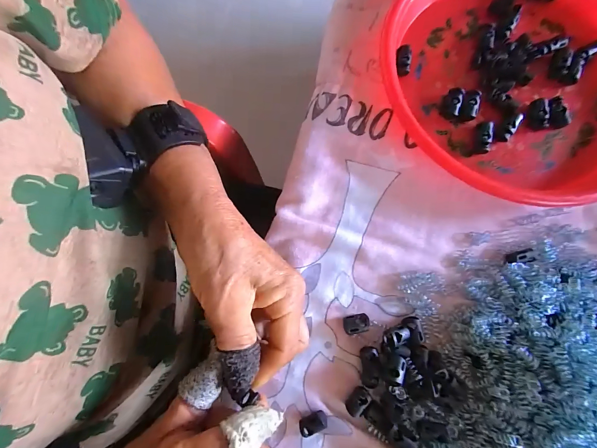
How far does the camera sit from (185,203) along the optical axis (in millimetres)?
189

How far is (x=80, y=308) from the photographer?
6.84 inches

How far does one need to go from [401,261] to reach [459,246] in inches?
2.08

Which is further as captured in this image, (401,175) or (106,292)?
(401,175)

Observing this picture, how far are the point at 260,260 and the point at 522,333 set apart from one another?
0.200 metres

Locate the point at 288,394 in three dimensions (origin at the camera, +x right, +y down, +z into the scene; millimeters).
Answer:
(-8, 131, 224)

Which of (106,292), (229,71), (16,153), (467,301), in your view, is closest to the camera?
(16,153)

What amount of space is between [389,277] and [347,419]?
112 mm

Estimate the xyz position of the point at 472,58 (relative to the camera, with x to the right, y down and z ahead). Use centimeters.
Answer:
(16.6, -15.7, 27.8)

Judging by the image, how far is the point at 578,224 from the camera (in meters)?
0.253

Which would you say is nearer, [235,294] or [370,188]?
[235,294]

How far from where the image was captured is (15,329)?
0.144m

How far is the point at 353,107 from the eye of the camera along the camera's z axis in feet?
0.897

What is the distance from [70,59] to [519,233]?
36.2 cm

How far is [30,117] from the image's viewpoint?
14.3cm

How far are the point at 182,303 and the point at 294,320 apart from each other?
12.7cm

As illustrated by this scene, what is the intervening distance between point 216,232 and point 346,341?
13.7cm

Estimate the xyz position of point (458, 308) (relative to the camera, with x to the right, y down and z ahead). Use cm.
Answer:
(12.9, 6.8, 23.5)

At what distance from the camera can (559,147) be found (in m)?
0.267

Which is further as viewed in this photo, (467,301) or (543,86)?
(543,86)

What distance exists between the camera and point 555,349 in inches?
8.06

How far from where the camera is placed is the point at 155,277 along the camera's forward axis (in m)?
0.236

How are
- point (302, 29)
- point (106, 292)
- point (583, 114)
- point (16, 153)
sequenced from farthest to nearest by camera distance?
point (302, 29)
point (583, 114)
point (106, 292)
point (16, 153)
